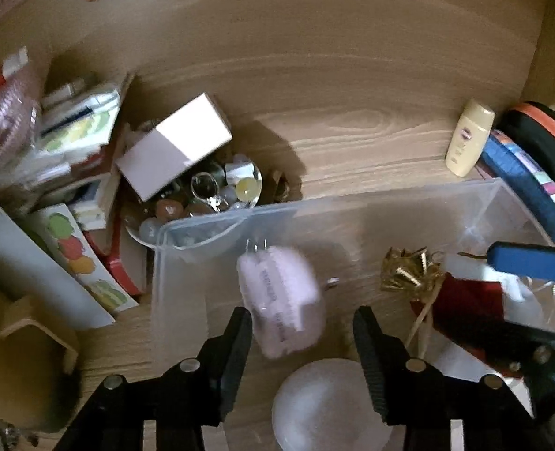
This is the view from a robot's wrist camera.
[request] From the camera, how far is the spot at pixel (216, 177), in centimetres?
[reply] The depth is 18.9 centimetres.
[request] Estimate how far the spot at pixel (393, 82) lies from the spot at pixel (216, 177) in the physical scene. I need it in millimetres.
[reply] About 199 millimetres.
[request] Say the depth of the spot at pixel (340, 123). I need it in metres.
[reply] Around 0.255 metres.
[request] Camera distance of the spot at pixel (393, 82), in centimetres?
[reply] The camera is 23.1 centimetres from the spot at pixel (393, 82).
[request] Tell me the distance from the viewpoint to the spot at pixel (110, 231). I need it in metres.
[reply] Estimated at 0.158 metres.
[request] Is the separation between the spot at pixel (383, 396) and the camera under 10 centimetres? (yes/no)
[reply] Yes
